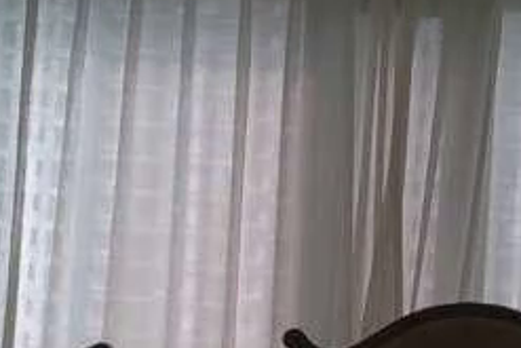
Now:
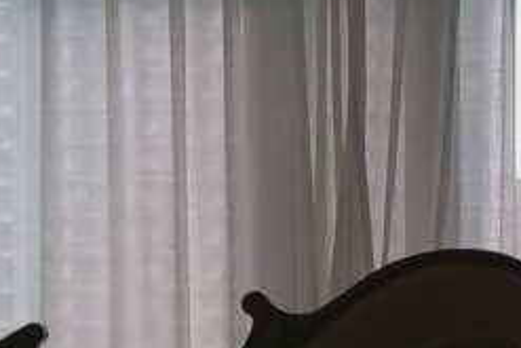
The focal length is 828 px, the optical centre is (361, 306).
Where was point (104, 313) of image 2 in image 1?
[160, 335]
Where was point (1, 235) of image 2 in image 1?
[74, 264]
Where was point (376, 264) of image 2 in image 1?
[404, 308]
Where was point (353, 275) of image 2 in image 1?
[382, 317]
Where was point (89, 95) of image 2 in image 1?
[161, 142]
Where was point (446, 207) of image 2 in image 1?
[472, 260]
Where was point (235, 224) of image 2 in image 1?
[281, 263]
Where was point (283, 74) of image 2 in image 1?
[333, 133]
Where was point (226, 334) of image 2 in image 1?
out of view
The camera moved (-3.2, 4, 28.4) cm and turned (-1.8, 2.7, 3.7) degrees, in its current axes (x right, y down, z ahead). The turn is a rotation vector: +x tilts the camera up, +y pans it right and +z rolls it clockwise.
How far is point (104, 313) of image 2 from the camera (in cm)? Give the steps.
In image 1: (160, 335)
Lens distortion: small
With the camera's turn undone = (160, 335) rotated by (1.8, -2.7, -3.7) degrees = (120, 324)
Shift in x = 120 - 104 = 16 px
Pixels from centre = 120 - 361 = -241 px
Depth = (focal length * move right - pixels from centre * move ahead) / shift = (828 * (-3.2) - (-241) * 28.4) / 16 = (-2649.6 - (-6844.4)) / 16 = 4194.8 / 16 = 262.2 cm
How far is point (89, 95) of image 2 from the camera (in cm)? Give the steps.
In image 1: (161, 142)
Lens distortion: small
With the camera's turn undone = (161, 142) rotated by (1.8, -2.7, -3.7) degrees = (106, 127)
Shift in y = 127 - 95 = 32 px
Pixels from centre = 127 - 306 = -179 px
Depth = (focal length * move down - pixels from centre * move ahead) / shift = (828 * 4 - (-179) * 28.4) / 32 = (3312 - (-5083.6)) / 32 = 8395.6 / 32 = 262.4 cm
